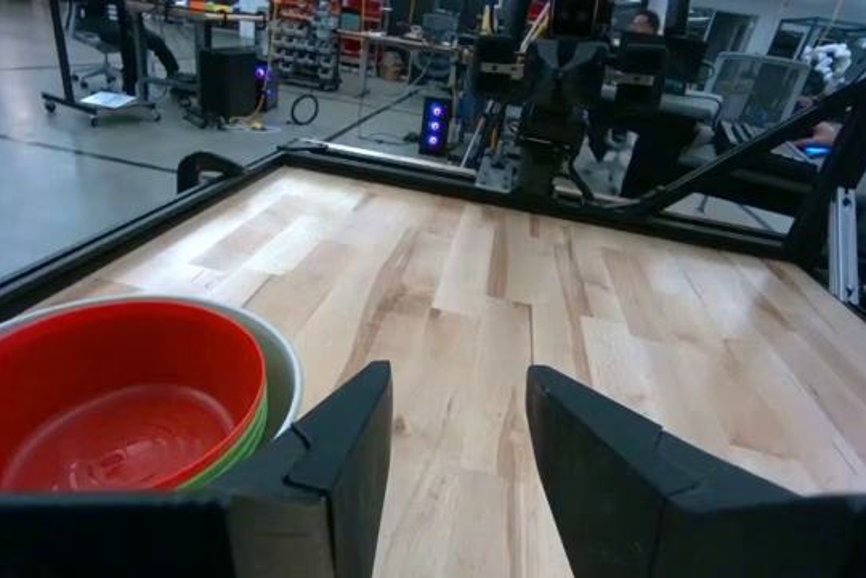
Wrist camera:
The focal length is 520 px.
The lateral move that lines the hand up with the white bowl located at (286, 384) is 6.7 cm left.
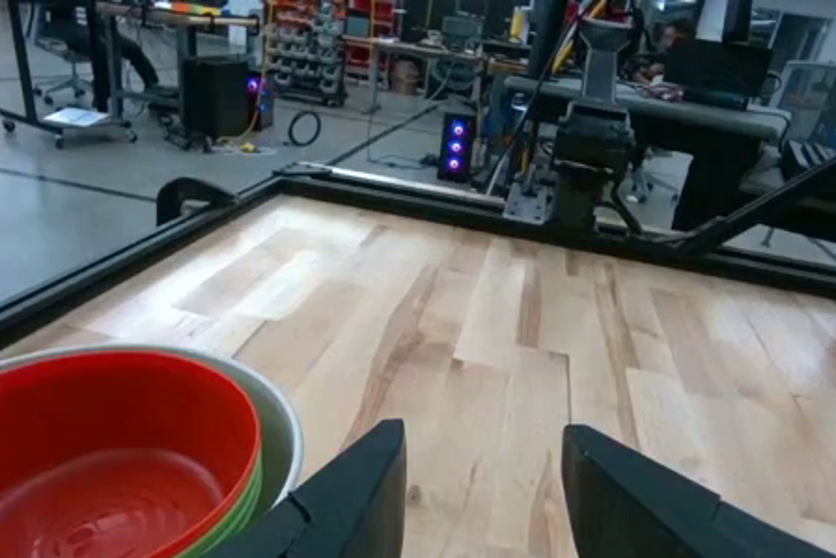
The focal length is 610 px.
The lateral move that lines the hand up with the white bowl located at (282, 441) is 6.8 cm left.
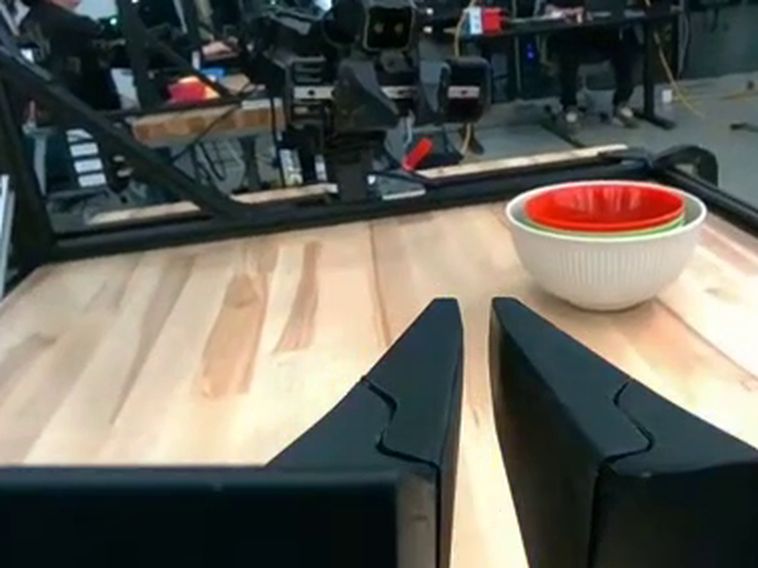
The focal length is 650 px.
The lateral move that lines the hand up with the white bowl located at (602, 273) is 11.4 cm right.
